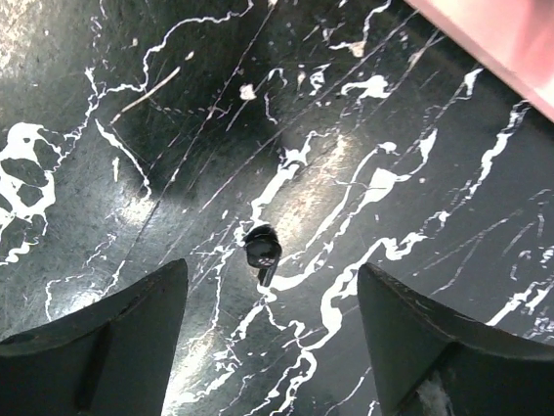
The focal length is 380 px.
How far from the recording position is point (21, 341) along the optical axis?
0.07 meters

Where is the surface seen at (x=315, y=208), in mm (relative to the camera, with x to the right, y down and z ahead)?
(19, 0, 190)

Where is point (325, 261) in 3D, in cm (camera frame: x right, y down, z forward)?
(2.7, 2.9, 20.7)

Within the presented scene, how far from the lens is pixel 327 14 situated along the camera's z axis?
151mm

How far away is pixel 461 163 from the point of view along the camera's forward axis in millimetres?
195

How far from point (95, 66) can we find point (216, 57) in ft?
0.15

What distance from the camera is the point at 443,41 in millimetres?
165

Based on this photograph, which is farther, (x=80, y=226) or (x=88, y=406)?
(x=80, y=226)

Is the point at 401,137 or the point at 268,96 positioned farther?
the point at 401,137

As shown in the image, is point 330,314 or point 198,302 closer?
point 198,302

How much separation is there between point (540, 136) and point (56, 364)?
0.23m

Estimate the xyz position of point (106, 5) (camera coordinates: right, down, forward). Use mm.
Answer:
(-61, -72, 136)

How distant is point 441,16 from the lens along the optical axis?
13.6 cm

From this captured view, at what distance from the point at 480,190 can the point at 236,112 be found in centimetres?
13.7

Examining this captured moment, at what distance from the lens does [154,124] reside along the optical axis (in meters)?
0.16

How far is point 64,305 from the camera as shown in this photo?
0.621ft

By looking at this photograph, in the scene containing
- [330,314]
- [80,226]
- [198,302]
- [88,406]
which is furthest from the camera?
[330,314]

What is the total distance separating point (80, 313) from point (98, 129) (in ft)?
0.30

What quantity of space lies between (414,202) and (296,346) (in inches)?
4.42

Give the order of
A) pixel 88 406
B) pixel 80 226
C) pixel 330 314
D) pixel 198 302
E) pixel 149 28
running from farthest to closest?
pixel 330 314, pixel 198 302, pixel 80 226, pixel 149 28, pixel 88 406

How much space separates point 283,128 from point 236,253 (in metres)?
0.07

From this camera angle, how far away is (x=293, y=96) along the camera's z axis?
0.16 metres

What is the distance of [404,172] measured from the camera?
0.19m
